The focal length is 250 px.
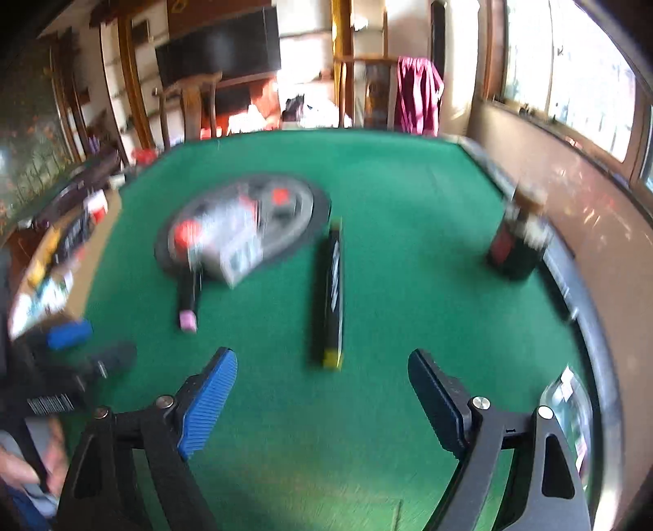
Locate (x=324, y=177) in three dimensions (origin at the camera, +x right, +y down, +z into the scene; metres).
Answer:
(0.003, -0.157, 0.354)

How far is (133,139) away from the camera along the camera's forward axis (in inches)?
75.68

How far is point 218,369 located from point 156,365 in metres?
0.12

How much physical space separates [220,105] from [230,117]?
161 mm

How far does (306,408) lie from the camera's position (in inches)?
5.78

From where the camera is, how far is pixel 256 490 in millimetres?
109

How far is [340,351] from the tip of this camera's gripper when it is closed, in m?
0.04

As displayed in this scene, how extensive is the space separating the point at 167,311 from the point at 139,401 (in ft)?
0.30

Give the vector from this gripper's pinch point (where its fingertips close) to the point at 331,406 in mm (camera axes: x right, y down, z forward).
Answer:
(5, 43, 18)

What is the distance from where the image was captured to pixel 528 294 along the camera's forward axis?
0.19 meters

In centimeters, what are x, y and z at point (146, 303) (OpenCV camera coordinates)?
(-17.9, 2.2, 20.9)

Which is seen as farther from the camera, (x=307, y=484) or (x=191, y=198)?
(x=191, y=198)

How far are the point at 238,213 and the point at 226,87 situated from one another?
2315mm

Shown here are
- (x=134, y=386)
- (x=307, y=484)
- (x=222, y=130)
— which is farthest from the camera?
(x=222, y=130)

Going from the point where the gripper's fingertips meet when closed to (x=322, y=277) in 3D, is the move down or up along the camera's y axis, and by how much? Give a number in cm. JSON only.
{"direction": "up", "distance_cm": 4.1}

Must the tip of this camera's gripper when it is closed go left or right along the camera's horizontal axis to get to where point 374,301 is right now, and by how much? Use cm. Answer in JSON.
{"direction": "right", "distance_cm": 4.1}

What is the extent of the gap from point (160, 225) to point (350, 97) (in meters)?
2.00

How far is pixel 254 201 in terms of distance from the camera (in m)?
0.32

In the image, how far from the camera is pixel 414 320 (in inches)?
7.35

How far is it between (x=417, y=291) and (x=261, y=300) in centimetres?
13.4

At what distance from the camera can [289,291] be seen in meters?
0.21

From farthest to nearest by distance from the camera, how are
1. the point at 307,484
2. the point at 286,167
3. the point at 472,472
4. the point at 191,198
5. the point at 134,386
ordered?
the point at 286,167, the point at 191,198, the point at 134,386, the point at 307,484, the point at 472,472

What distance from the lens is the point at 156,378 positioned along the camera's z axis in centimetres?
15.9

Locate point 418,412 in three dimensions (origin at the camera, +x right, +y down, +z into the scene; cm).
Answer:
(6.3, 8.4, 13.9)

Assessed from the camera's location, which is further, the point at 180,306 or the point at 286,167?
the point at 286,167

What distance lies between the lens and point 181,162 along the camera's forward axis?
1.617ft

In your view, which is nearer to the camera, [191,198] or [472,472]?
[472,472]
